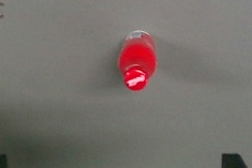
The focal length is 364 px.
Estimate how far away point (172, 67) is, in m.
0.61
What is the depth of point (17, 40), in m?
0.60
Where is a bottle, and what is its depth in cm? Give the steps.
Position in the image: (137, 59)
Opposite edges: (118, 61), (156, 61)
Apparent size = 156 - 118 = 38 px
Real size ≈ 4.9 cm
Distance = focal length · real size / apparent size = 364 · 4.9 / 38 = 46.9 cm
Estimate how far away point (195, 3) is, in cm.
58.8
